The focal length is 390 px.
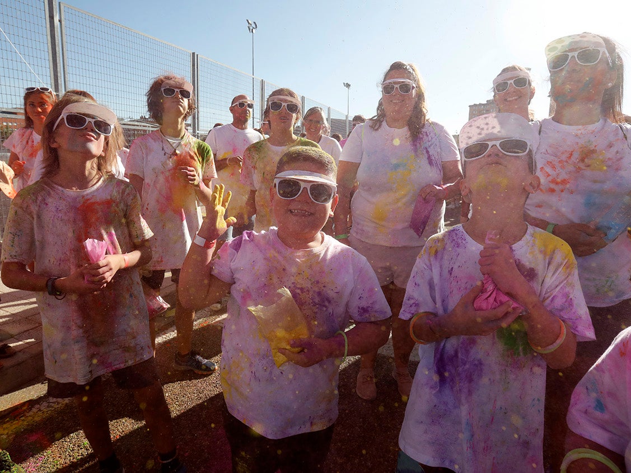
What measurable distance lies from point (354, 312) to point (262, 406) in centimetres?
53

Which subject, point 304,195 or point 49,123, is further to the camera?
point 49,123

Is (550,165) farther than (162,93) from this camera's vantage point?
No

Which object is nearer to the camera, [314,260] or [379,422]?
[314,260]

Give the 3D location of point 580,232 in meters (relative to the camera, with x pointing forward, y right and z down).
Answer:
(1.92, 1.36, -0.02)

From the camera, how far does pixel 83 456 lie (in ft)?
8.20

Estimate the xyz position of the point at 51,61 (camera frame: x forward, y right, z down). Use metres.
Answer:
(5.19, -3.34, -2.22)

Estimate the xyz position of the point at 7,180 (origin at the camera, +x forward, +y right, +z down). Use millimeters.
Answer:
(3099, -2311, -422)

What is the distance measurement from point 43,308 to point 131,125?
5.46 meters

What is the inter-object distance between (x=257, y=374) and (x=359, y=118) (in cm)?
823

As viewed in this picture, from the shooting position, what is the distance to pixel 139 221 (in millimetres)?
2337

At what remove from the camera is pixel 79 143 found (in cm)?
212

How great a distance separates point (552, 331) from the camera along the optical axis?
1.29 m

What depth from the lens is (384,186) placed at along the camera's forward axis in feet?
9.35

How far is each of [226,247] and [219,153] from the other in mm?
3846

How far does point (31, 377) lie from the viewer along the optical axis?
3456 millimetres

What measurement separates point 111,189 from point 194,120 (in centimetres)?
626

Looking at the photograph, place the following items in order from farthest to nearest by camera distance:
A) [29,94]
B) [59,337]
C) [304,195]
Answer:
[29,94], [59,337], [304,195]

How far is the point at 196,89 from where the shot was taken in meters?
8.08

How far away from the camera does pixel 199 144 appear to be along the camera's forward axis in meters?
3.52

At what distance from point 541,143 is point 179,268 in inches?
110

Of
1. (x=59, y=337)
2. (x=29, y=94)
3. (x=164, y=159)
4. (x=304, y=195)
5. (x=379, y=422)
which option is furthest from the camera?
(x=29, y=94)

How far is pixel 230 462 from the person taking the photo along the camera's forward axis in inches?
96.4
